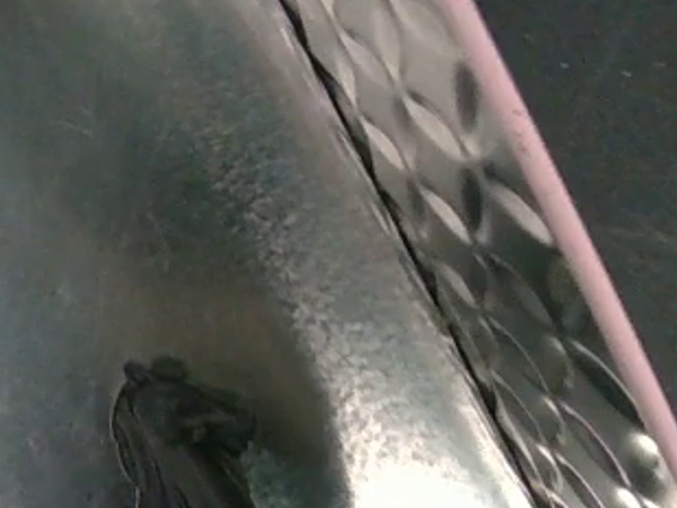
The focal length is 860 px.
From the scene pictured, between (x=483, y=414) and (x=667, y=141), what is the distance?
4.5 cm

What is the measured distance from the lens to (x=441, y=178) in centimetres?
8.7

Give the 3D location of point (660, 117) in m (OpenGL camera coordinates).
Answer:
(0.043, 0.018, -0.122)

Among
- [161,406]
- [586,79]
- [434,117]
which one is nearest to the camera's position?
[434,117]

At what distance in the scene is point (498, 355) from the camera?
0.099 m

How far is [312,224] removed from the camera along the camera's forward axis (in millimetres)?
109

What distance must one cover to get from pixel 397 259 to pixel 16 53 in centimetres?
5.3

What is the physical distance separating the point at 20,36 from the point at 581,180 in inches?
2.93

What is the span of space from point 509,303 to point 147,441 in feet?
0.146

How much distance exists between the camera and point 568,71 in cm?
12.0

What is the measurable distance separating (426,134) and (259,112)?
3.0cm

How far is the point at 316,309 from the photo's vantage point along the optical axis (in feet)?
0.360

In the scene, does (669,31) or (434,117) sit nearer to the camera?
(434,117)

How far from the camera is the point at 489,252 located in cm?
8.5

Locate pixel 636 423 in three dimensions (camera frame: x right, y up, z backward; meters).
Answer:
(0.024, -0.014, -0.073)

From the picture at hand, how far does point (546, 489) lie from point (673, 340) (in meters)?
0.031

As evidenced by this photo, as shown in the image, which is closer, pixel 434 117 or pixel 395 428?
pixel 434 117

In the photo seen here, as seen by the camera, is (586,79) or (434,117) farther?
(586,79)

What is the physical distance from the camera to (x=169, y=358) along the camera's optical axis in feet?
0.347

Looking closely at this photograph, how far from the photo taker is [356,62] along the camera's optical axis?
9.2 cm

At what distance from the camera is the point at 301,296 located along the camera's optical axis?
10.9cm

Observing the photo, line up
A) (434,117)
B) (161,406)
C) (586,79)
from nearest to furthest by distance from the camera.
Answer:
(434,117)
(161,406)
(586,79)

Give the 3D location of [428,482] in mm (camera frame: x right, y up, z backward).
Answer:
(12, -30, -114)
